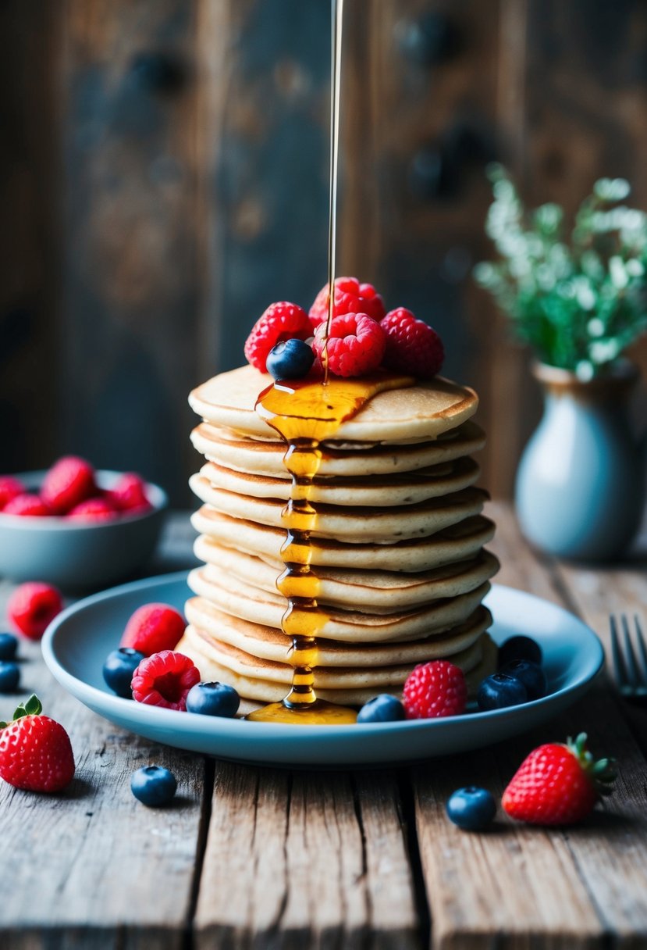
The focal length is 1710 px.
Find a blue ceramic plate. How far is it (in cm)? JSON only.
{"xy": [316, 744], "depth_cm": 57.7}
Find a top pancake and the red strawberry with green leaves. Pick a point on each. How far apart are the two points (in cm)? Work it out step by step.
Top pancake: pixel (365, 426), depth ≈ 62.7 cm
Red strawberry with green leaves: pixel (558, 783), depth ≈ 57.4 cm
Gap in the image plane ≈ 13.7 cm
Depth gap = 62.7 - 57.4 = 5.3 cm
Distance = sqrt(gap in the image plane^2 + depth gap^2) = sqrt(13.7^2 + 5.3^2) = 14.7 cm
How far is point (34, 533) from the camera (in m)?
0.831
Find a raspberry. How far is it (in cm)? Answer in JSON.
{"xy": [347, 301], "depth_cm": 68.5}
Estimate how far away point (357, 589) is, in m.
0.634
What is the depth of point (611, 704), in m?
0.697
